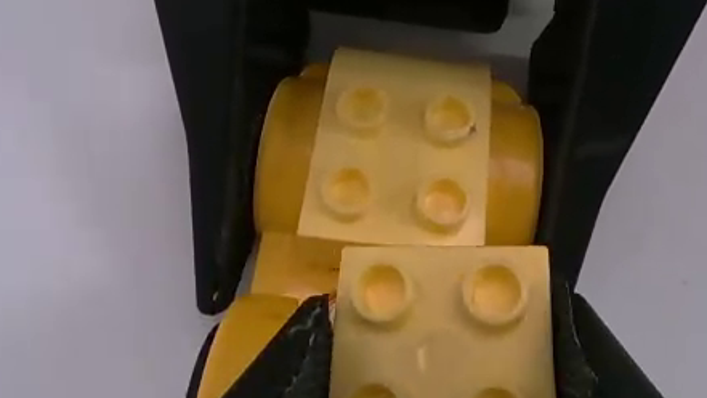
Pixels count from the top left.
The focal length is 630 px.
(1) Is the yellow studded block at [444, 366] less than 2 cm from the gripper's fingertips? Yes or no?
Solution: Yes
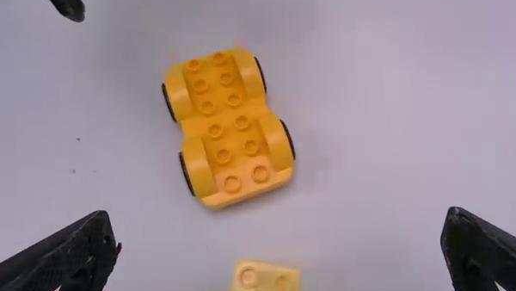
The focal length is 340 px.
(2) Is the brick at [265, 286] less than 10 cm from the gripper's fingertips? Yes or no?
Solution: Yes
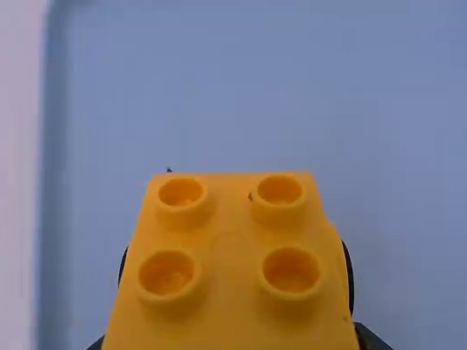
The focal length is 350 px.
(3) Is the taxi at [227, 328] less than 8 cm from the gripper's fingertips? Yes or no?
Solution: Yes
